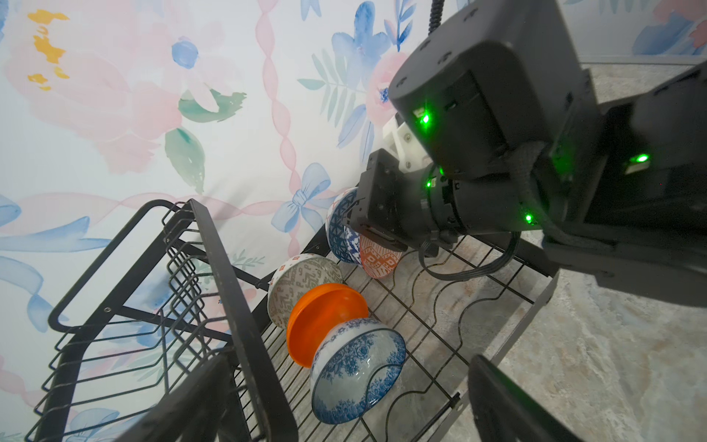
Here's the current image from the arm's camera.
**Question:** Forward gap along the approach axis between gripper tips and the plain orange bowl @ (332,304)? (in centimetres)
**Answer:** 18

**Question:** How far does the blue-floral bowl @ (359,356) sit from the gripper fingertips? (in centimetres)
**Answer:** 25

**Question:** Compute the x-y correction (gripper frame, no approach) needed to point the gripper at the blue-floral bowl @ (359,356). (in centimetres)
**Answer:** 2 right and 19 down

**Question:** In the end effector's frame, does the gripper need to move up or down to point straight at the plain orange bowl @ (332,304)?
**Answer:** down

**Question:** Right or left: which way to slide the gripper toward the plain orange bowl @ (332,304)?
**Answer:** left

